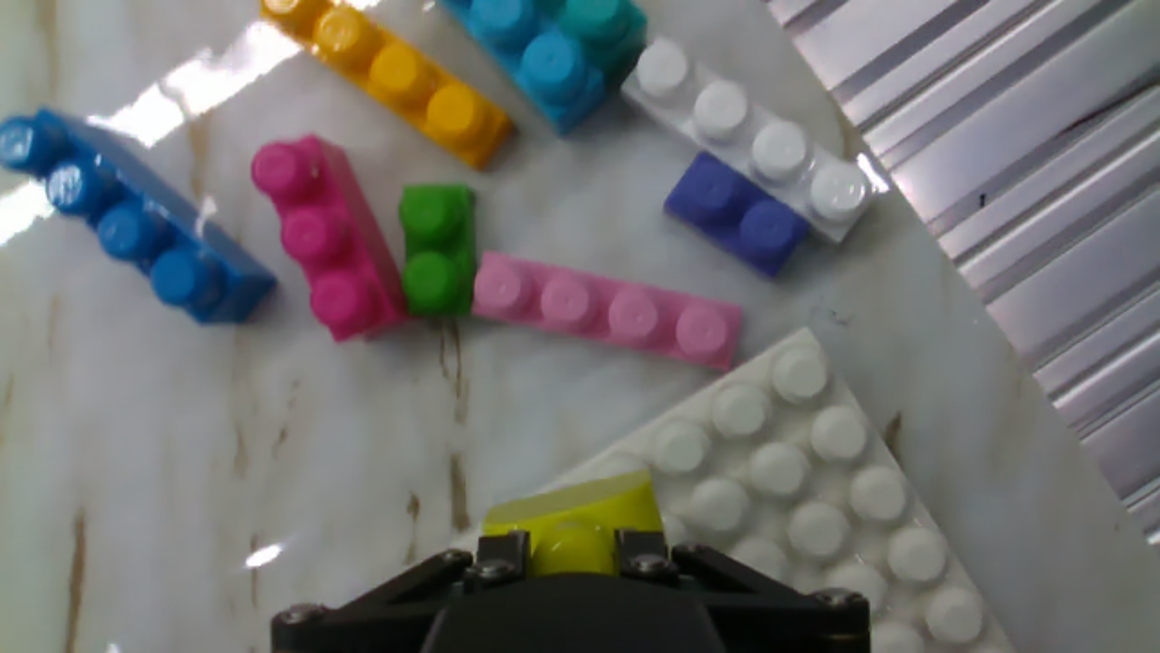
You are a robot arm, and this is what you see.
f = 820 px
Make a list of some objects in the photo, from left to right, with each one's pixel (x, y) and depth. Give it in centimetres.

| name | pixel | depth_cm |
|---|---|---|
| blue toy brick | [193, 265] | 36.1 |
| light pink toy brick | [328, 224] | 35.9 |
| green toy brick | [437, 222] | 37.1 |
| light pink toy brick | [508, 289] | 36.9 |
| blue toy brick | [550, 66] | 34.9 |
| white studded baseplate | [716, 113] | 36.5 |
| blue toy brick | [722, 204] | 36.2 |
| white studded baseplate | [774, 465] | 36.2 |
| ribbed metal panel | [1024, 135] | 39.6 |

